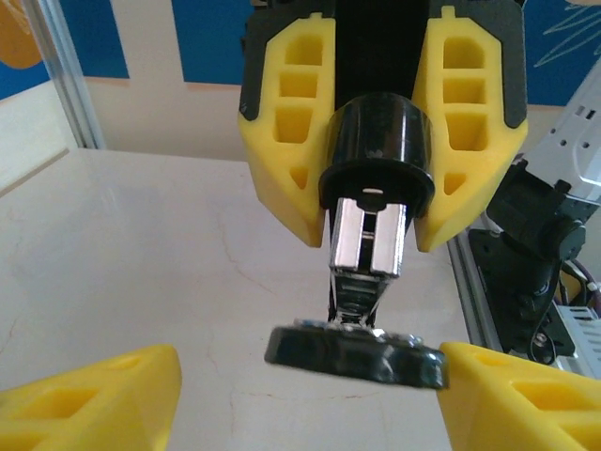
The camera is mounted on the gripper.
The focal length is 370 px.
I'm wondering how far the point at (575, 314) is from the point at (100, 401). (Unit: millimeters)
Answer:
Just about 498 mm.
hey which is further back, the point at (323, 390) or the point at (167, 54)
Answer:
I'd go with the point at (167, 54).
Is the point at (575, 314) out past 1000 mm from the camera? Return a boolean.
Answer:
False
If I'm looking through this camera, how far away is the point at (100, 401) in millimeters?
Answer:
Close to 65 mm.
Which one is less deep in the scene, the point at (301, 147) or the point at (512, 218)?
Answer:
The closer one is the point at (301, 147).
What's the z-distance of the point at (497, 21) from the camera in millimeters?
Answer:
I'd say 101 mm.
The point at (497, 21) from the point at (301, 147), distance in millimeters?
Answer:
roughly 65 mm
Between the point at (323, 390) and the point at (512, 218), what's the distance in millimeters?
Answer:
Straight line: 256 mm.
